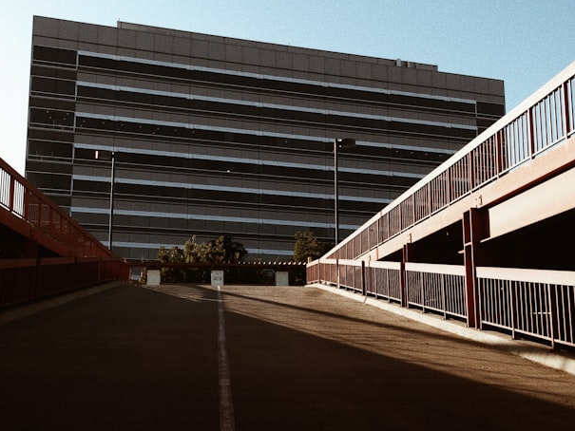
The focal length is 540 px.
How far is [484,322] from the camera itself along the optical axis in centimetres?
1143

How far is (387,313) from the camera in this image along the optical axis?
52.8 ft

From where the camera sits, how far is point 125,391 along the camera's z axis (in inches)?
242

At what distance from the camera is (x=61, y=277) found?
17.3m

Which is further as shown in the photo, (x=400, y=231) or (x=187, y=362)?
(x=400, y=231)

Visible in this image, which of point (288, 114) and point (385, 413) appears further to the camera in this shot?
point (288, 114)

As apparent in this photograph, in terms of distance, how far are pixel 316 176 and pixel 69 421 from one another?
75476mm

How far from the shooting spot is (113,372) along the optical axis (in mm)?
7160

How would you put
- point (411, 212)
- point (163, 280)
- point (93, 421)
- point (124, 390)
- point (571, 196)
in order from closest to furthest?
point (93, 421) → point (124, 390) → point (571, 196) → point (411, 212) → point (163, 280)

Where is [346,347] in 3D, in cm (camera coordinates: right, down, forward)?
(105, 242, 986)

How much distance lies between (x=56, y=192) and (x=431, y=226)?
6244cm

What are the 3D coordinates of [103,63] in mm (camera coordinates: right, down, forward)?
(-25446, -21022, 72434)

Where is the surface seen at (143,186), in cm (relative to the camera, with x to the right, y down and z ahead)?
(-1920, -386, 6957)

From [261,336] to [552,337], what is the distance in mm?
5077

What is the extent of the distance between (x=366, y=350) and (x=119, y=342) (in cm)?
453

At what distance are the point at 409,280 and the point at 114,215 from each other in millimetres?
57721

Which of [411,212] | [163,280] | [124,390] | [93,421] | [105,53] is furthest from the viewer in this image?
[105,53]

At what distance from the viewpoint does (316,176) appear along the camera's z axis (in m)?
79.7

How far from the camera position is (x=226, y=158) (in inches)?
2943

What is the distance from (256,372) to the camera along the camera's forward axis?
7.47 meters

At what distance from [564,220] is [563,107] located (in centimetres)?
337

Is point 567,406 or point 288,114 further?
point 288,114

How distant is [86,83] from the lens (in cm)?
7087
